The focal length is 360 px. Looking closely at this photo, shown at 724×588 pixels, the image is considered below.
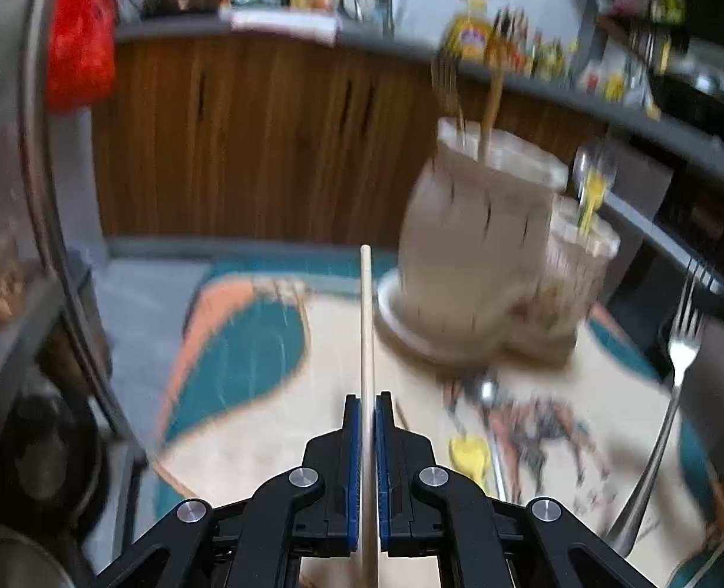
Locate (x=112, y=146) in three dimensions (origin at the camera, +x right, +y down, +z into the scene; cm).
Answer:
(-74.1, -45.1, 82.9)

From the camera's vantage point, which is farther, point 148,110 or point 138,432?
point 148,110

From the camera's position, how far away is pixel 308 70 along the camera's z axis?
2.743 ft

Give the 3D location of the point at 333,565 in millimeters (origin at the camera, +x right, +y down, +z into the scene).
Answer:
(-14, 123, 131)

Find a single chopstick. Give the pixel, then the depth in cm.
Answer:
(366, 318), 14.8 cm

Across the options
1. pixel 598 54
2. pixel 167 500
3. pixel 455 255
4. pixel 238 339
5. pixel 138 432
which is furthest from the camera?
pixel 598 54

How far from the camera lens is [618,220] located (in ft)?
1.760

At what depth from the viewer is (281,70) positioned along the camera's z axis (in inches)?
32.44

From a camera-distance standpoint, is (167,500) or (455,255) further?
(455,255)

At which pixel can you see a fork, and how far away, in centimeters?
[677,353], 15.3 centimeters

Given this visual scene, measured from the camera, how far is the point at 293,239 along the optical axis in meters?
1.158

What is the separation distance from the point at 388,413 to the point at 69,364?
0.755 metres

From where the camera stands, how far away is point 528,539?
5.7 centimetres

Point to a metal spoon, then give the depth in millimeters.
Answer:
(485, 391), 241 millimeters

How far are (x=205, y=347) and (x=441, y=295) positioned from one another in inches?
6.18

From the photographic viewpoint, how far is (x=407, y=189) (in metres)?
1.108

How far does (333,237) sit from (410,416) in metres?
1.005

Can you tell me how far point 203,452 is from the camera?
0.161 metres

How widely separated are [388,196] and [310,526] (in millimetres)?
1110

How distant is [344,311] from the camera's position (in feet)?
0.916
